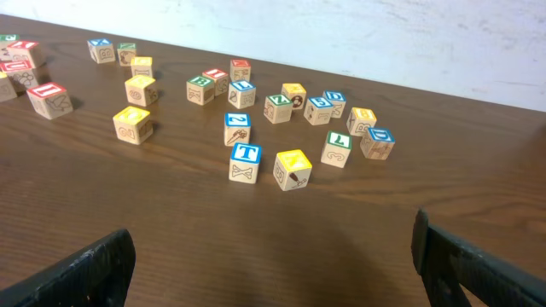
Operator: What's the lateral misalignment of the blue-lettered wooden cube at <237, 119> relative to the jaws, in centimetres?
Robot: Just about 4.1cm left.
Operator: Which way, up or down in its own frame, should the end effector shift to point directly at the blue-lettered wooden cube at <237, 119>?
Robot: Move the gripper down.
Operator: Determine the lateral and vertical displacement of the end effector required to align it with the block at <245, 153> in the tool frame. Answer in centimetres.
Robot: Move the gripper 2.7cm left and 5.0cm down.
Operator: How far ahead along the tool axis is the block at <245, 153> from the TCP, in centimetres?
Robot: Roughly 18.8cm.
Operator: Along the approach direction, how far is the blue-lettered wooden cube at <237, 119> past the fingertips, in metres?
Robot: 0.246m more.
